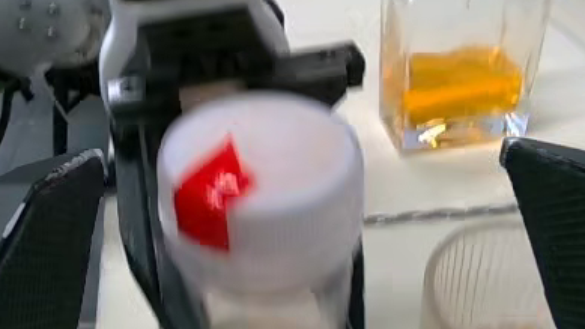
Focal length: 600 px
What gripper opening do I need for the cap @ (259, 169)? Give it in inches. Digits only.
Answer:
1.3
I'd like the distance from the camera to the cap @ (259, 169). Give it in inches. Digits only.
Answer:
3.7
